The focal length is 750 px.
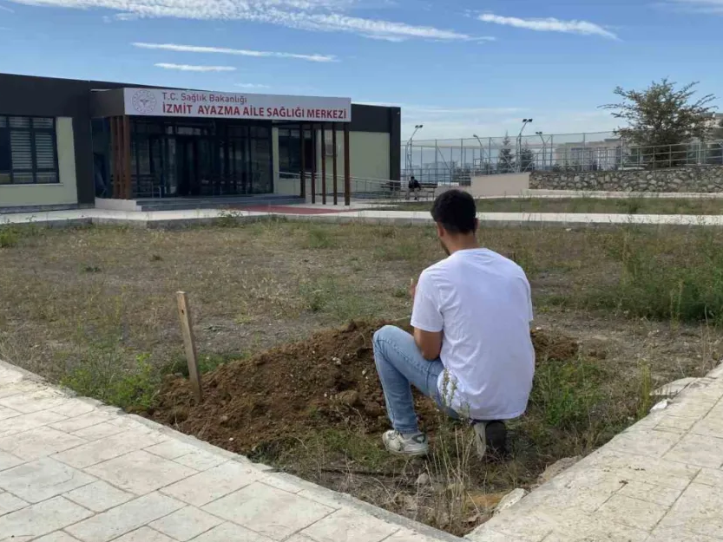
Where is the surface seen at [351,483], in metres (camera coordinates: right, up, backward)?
(-0.05, -1.04, -3.63)

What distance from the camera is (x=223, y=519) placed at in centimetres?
304

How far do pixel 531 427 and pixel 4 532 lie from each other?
8.96 ft

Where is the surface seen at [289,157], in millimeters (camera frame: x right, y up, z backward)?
(-2910, 4587, -30047)

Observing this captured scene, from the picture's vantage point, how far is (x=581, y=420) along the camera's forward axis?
4233 mm

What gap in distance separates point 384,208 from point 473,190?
11.9m

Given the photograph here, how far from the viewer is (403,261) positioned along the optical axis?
11660mm

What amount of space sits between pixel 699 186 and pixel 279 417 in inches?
1169

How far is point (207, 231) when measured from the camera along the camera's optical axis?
17106mm

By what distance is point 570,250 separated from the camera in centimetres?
1200

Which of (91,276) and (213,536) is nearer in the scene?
(213,536)

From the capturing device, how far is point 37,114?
22.7 m

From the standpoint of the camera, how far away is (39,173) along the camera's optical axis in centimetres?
2304

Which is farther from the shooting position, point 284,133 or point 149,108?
point 284,133

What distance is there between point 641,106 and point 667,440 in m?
33.3

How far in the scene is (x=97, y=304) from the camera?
8.08 m

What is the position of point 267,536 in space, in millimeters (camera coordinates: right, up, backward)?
(-363, -1029, -2885)

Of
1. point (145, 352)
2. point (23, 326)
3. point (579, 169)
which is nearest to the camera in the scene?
point (145, 352)

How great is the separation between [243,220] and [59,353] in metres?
13.7

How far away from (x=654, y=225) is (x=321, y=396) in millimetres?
10710

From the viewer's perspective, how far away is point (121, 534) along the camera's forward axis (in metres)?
2.93

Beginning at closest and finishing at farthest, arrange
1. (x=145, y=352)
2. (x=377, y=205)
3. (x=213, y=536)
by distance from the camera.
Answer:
(x=213, y=536)
(x=145, y=352)
(x=377, y=205)

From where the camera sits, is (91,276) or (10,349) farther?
(91,276)
